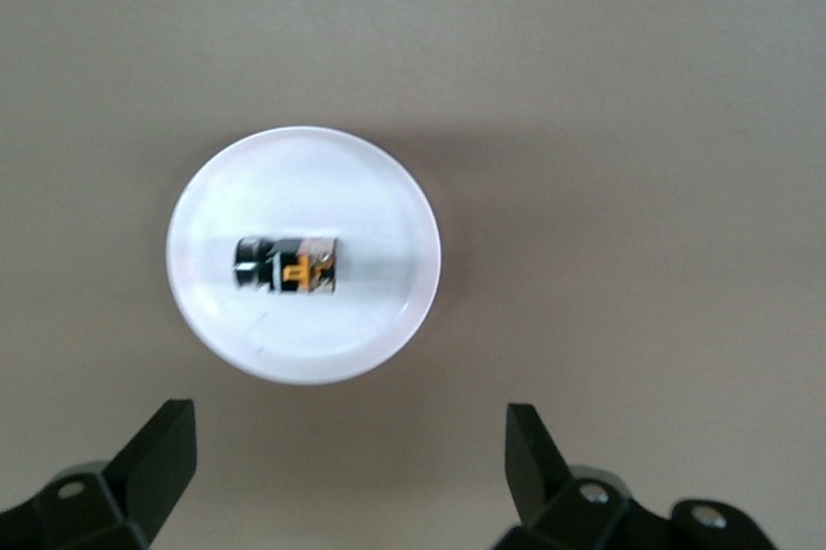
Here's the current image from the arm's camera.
Q1. on the wrist cam picture how far up or down is the plate at (361, 178) from where the fingers aim
Reply in plain English.
A1. Go 6.6 centimeters up.

Q2. How far forward until the jaws are level with the plate at (361, 178)? Reply in plain English.
A2. 21.0 centimeters from the fingertips.

